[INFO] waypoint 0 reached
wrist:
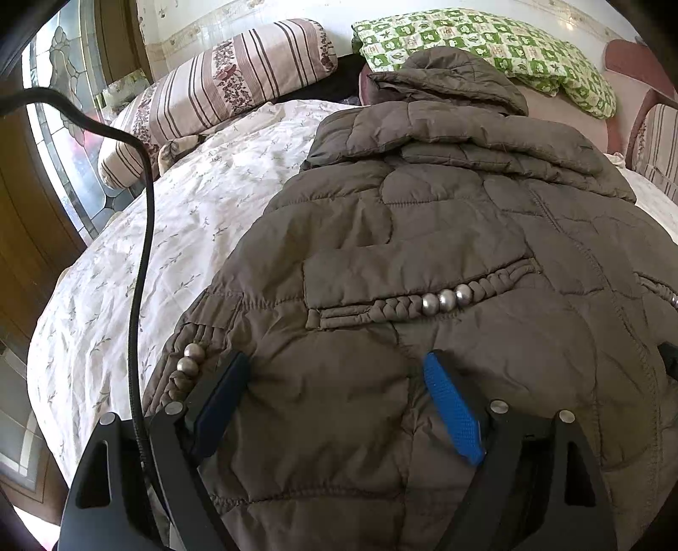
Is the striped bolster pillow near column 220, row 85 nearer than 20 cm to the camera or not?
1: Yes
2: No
2
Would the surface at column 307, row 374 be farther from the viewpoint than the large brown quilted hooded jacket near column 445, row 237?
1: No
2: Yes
1
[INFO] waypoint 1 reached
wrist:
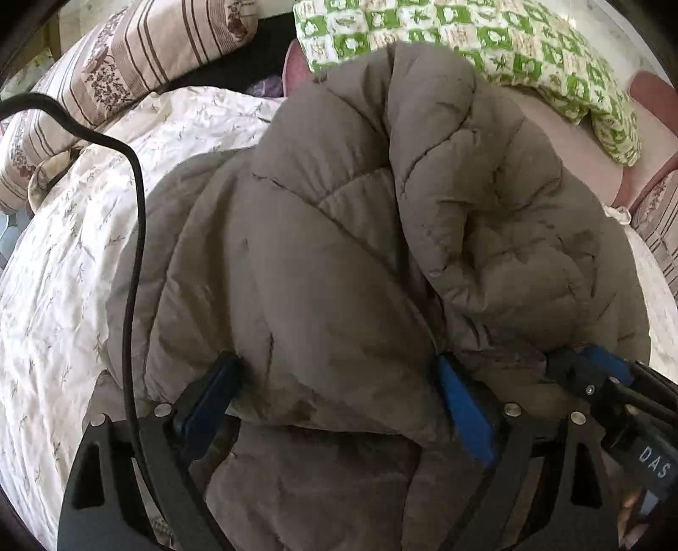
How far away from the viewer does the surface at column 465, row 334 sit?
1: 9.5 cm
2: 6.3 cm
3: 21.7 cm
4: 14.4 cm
1
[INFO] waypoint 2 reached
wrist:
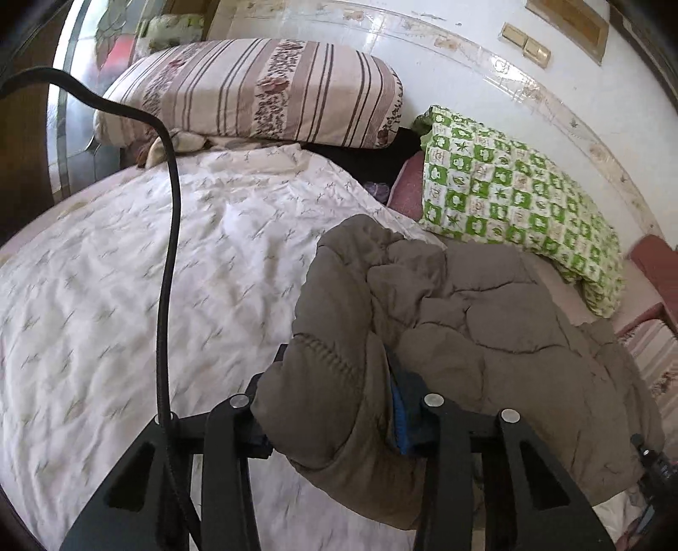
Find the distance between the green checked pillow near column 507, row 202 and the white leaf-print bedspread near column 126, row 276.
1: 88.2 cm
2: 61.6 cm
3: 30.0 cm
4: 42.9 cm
2
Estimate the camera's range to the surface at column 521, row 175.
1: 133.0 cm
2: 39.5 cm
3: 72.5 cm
2
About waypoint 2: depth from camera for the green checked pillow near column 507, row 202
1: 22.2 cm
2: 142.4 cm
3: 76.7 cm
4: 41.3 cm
4
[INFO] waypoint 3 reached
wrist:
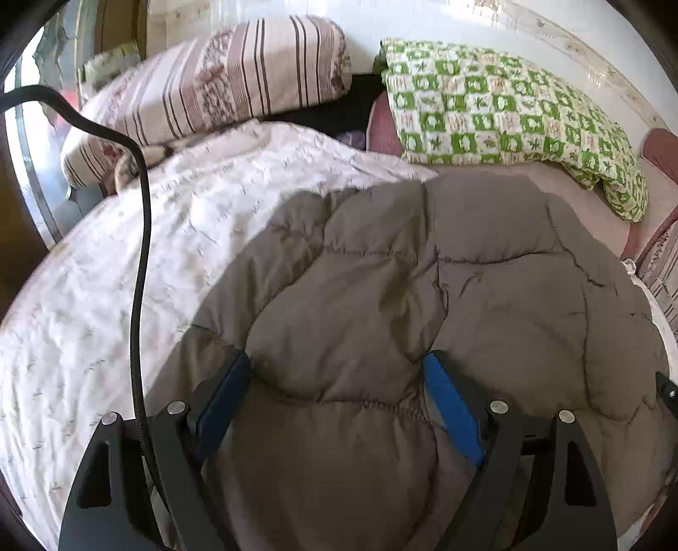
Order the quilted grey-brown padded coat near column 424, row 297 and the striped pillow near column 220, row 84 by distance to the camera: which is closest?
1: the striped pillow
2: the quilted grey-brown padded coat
2
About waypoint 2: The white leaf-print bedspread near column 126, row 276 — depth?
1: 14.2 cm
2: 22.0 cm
2
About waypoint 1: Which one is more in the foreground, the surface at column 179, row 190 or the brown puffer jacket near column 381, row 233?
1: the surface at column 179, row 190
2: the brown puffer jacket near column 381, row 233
2
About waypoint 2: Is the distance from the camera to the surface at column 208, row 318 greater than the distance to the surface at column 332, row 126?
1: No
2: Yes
1
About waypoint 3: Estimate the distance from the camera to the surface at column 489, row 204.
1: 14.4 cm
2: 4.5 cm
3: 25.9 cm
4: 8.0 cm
1
